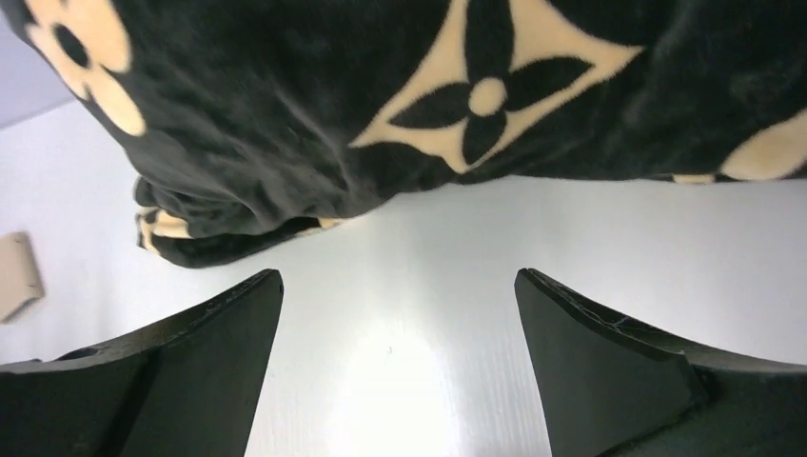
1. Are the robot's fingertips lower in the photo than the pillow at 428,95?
Yes.
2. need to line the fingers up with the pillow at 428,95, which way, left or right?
Right.
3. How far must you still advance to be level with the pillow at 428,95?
11.8 centimetres.
